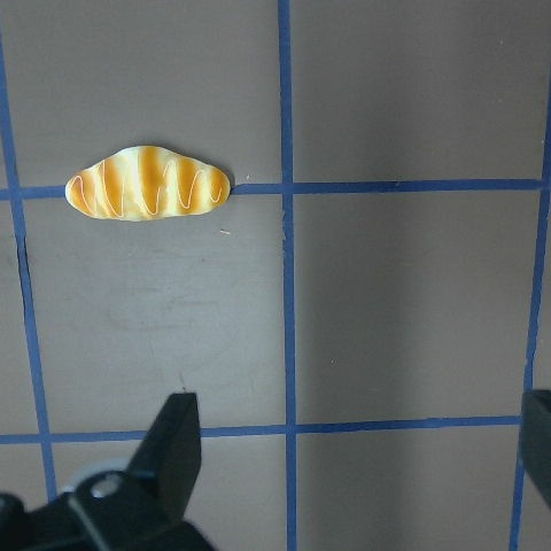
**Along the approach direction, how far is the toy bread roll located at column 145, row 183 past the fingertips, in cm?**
Approx. 29.5 cm.

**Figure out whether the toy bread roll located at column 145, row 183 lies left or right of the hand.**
Left.

